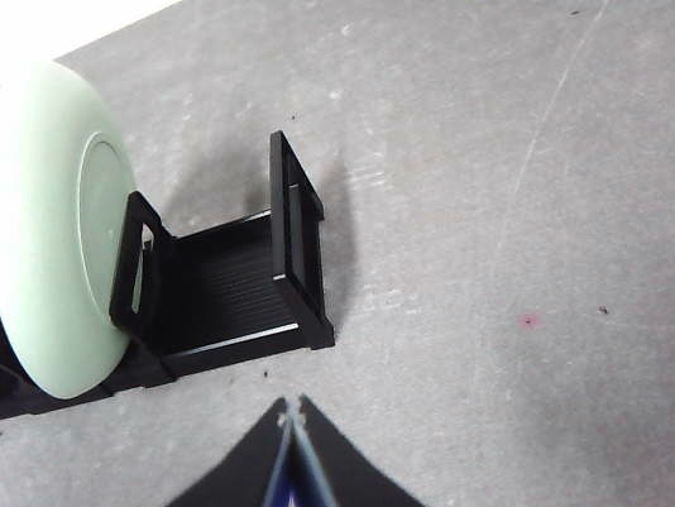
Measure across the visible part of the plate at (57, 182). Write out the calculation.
Physical size: about 17.9 cm
Opposite edges: (57, 65), (57, 396)
Size in pixels = 396 - 65 = 331 px
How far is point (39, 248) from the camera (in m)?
0.264
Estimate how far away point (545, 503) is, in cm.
26.5
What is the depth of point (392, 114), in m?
0.440
